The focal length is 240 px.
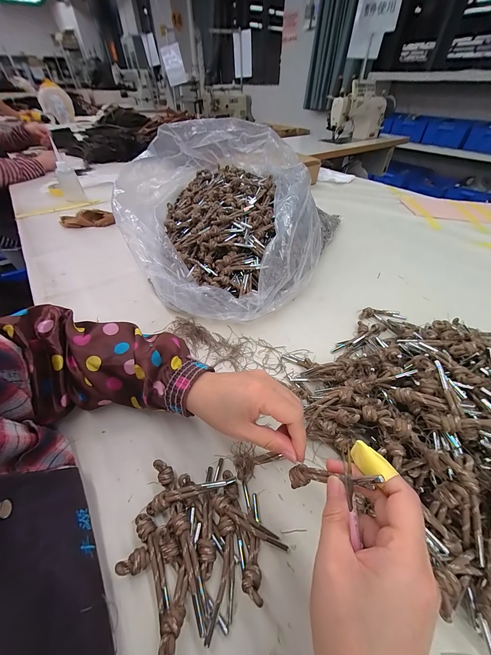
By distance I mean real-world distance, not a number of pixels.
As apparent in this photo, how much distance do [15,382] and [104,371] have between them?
2.85 inches

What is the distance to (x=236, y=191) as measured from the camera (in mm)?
540

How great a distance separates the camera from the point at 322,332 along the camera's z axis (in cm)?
43.6

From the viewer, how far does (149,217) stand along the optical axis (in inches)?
20.99

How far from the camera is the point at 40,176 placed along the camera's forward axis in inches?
43.24

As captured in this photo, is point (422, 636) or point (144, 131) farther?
point (144, 131)

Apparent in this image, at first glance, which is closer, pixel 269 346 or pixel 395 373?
pixel 395 373

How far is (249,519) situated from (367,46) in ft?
8.95

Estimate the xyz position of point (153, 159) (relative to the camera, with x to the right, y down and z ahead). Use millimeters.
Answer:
(-230, -422, 614)

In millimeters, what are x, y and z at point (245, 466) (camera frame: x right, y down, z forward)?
(0, 149, 264)

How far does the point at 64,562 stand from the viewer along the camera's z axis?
185mm

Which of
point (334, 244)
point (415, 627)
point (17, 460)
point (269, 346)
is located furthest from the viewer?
point (334, 244)

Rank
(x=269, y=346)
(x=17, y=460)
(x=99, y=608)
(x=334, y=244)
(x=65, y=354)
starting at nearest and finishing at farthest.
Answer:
(x=99, y=608)
(x=17, y=460)
(x=65, y=354)
(x=269, y=346)
(x=334, y=244)

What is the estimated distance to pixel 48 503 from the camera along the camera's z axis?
0.666ft

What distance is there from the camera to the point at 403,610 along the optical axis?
12.2 centimetres

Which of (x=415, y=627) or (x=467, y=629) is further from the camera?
(x=467, y=629)

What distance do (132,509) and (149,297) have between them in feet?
1.14

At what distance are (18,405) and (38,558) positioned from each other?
128mm

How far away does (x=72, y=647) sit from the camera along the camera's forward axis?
157mm

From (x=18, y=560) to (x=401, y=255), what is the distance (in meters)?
0.78

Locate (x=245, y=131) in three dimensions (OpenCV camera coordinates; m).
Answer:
(0.000, -0.453, 0.565)

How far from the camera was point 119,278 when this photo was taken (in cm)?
51.3

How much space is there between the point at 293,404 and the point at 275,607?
0.548ft
